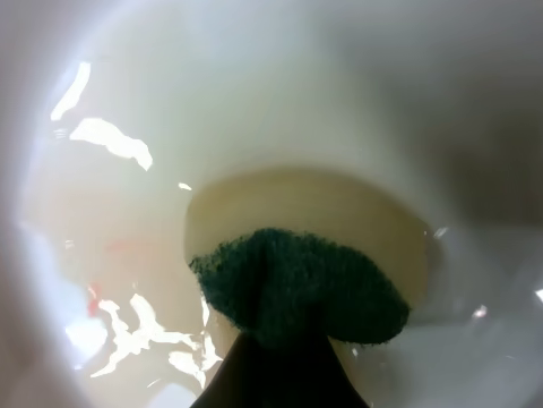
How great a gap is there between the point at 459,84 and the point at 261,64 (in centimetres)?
4.5

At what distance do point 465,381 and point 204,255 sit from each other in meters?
0.079

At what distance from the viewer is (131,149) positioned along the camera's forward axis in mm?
88

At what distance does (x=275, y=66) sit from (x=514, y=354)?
0.098 meters

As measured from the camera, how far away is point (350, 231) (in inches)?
3.54

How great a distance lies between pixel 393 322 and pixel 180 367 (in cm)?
5.9

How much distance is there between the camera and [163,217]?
9.2cm

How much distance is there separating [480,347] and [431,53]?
0.077 m

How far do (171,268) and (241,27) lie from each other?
0.197ft

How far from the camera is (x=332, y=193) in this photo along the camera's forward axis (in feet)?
0.288

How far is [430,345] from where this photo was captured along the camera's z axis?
0.318 ft

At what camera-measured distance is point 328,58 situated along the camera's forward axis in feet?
0.264

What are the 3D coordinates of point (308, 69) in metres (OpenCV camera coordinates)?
(0.008, -0.030, 0.081)

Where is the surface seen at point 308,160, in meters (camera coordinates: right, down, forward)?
(0.009, -0.010, 0.086)

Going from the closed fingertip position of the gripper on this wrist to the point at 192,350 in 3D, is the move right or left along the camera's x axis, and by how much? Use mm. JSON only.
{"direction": "left", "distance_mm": 24}

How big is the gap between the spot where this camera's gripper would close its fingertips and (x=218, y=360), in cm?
1.9

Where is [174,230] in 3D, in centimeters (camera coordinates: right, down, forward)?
(-2.4, 0.7, 9.3)

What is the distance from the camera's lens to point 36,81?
0.084 metres

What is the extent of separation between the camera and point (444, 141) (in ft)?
0.277

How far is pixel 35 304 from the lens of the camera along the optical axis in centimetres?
10.2

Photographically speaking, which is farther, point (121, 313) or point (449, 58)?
point (121, 313)

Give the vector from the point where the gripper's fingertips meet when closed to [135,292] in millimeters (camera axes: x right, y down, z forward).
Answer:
(-38, -10, 3)
